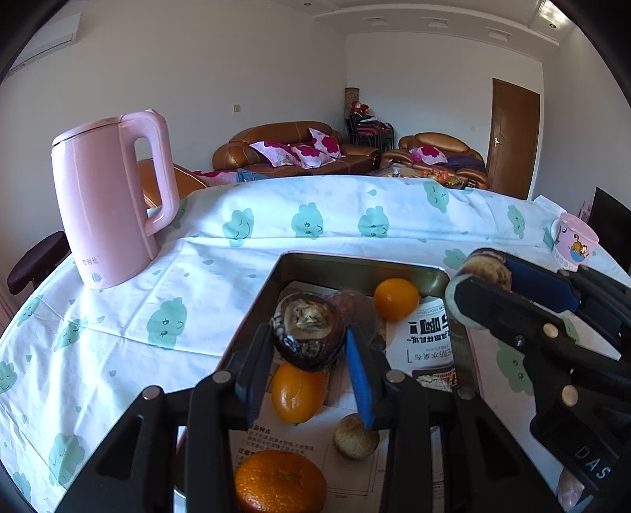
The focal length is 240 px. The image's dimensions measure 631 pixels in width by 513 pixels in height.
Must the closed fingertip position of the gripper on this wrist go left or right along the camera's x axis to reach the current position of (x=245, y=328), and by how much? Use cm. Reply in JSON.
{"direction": "left", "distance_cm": 4.0}

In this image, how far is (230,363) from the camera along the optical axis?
0.286 feet

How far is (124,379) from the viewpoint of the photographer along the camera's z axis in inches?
5.64

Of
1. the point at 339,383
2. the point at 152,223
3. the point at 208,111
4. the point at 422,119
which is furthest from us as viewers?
the point at 422,119

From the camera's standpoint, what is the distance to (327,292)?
0.743ft

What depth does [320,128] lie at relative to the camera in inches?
114.37

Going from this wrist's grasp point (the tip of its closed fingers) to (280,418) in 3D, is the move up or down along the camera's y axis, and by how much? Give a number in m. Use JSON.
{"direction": "down", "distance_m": 0.061}

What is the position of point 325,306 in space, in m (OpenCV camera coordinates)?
(0.008, 0.017, 0.116)

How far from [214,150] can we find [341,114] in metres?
2.63

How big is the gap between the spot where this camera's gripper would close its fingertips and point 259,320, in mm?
55

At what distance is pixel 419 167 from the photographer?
8.474 feet

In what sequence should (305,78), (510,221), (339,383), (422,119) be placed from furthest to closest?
(422,119)
(305,78)
(510,221)
(339,383)

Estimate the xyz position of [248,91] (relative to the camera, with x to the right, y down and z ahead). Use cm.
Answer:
(-68.1, -200.8, 211.4)

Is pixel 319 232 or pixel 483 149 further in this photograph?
pixel 483 149

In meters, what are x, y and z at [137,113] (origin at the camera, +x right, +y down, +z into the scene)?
(-0.206, -0.188, 0.187)

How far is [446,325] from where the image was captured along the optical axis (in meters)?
0.17

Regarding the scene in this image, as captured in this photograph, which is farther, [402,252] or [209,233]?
[209,233]

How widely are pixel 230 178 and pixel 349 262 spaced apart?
1.26 meters

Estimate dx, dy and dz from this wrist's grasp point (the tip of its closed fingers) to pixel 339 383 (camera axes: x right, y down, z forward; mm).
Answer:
(22, 45, 25)

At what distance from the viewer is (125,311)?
20.9 centimetres

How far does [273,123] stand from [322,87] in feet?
4.65

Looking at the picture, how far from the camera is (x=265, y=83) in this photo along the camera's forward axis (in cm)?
223.3

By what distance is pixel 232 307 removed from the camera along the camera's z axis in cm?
21.9

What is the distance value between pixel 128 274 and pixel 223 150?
2240 mm

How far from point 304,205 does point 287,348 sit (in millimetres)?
252

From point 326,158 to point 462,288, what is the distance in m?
2.60
